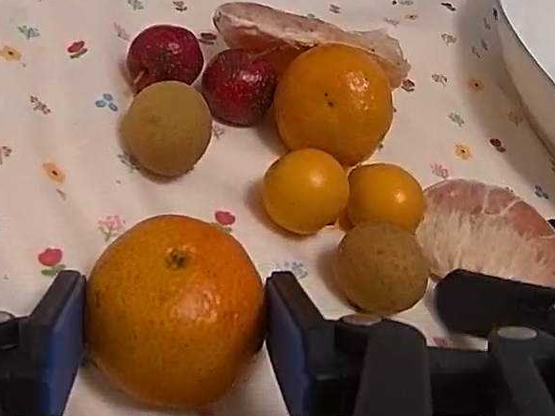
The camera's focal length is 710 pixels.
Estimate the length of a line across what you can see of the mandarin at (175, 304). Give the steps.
Actual size ≈ 4.1 cm
Edge pixels: (168, 409), (182, 215)
Size in pixels = sqrt((182 - 168)^2 + (409 - 215)^2) = 195 px
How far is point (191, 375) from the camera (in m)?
0.133
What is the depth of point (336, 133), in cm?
21.9
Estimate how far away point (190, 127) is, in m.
0.206
